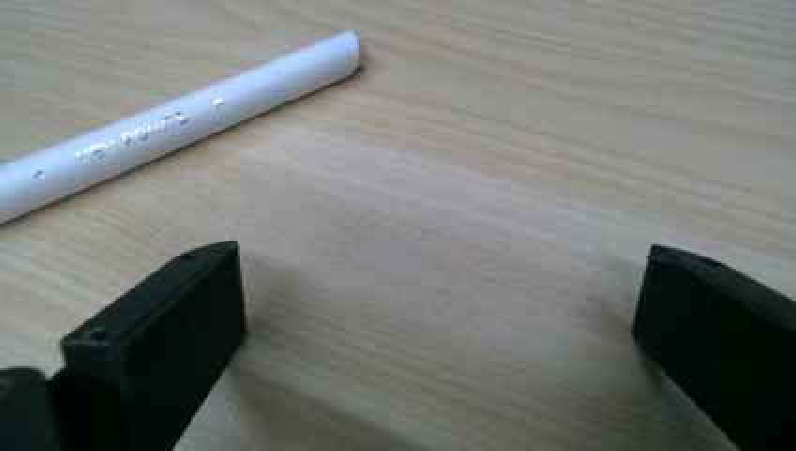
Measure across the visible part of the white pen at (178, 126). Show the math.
True size ≈ 1.2 cm
Endpoints: (168, 101), (186, 143)
Size in the image = √((186 - 168)² + (143 - 101)²) = 46 px
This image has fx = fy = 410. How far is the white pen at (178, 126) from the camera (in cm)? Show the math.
Distance from the camera = focal length · true size / size in the image = 410 · 1.2 / 46 = 10.7 cm
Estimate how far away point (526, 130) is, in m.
0.125
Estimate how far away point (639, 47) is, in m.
0.142
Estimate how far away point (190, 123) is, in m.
0.115
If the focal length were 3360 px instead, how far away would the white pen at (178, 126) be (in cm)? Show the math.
Distance from the camera = focal length · true size / size in the image = 3360 · 1.2 / 46 = 87.7 cm
